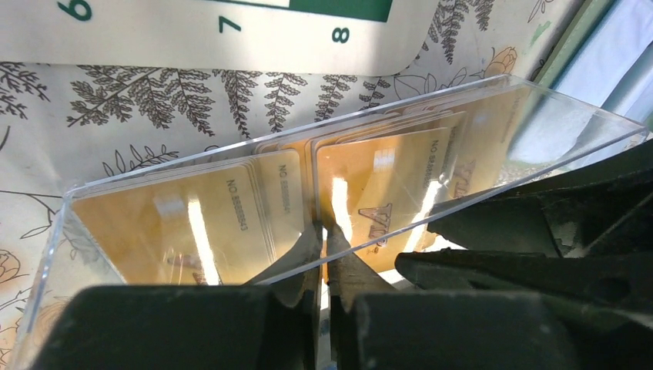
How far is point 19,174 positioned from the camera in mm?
98

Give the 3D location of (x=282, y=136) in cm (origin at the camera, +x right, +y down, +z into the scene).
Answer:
(-1.7, -2.0, 12.7)

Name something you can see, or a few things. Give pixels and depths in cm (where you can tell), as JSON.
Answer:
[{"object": "credit cards", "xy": [169, 223], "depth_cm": 11.7}, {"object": "box", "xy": [585, 116]}]

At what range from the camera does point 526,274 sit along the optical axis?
0.100 meters

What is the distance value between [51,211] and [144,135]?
4.0cm

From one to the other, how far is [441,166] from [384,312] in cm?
12.9

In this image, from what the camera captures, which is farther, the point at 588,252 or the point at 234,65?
the point at 588,252

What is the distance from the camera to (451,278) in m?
0.124

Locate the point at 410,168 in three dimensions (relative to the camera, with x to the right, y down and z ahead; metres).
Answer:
(0.035, -0.009, 0.142)

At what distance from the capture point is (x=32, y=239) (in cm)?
11.1

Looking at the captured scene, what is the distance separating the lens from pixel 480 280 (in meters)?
0.112

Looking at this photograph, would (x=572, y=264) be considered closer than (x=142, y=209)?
Yes

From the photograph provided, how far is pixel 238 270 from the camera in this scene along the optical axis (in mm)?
135

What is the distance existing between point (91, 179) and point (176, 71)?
0.046m

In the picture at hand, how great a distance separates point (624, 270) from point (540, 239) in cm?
5.4

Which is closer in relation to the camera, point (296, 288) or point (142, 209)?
point (296, 288)

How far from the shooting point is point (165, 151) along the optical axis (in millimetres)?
112

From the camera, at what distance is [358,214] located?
141mm
